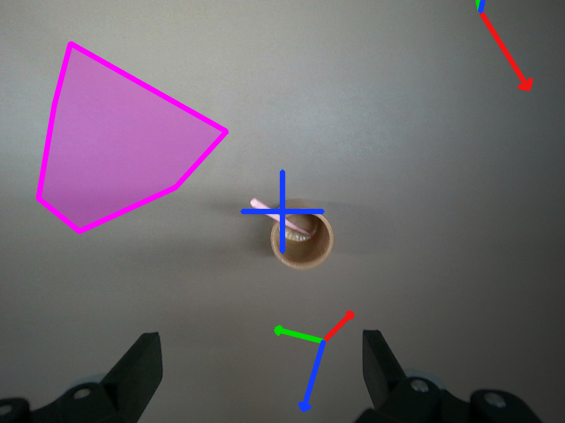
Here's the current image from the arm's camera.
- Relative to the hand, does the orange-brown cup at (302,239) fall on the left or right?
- Right.
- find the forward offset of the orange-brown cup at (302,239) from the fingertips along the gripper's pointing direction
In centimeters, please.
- 39.6 cm.
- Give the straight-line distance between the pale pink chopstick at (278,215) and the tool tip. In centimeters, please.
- 27.4 cm.
